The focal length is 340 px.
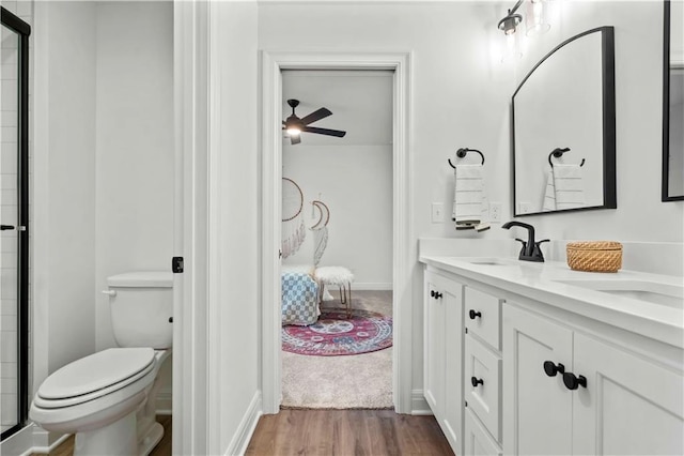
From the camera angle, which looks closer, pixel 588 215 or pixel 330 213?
pixel 588 215

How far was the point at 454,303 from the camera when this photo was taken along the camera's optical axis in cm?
142

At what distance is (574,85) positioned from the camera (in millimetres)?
1526

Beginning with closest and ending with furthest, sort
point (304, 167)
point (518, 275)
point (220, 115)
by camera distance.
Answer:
point (518, 275)
point (220, 115)
point (304, 167)

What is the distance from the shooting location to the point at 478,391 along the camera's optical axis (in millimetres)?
1184

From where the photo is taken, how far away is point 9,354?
5.17ft

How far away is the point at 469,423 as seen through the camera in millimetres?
1252

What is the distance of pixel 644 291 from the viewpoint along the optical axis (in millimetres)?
1001

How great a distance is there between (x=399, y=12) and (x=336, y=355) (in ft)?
8.18

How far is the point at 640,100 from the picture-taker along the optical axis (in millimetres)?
1212

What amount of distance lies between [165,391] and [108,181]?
1.26m

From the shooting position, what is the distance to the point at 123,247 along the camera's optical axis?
6.39ft

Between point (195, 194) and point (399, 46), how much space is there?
153cm

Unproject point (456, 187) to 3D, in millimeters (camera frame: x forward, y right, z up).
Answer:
(1915, 656, 229)

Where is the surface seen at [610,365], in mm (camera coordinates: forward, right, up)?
(604, 484, -247)

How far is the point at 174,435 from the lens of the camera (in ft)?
3.91

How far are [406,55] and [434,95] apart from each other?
11.5 inches

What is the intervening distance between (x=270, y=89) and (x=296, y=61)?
0.75ft

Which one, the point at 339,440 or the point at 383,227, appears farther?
the point at 383,227

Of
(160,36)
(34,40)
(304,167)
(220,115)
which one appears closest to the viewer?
(220,115)

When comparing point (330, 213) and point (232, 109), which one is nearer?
point (232, 109)

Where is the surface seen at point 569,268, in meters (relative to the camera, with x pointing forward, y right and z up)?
(1.32, 0.89, -0.16)

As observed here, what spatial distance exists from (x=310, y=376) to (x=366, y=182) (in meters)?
3.87
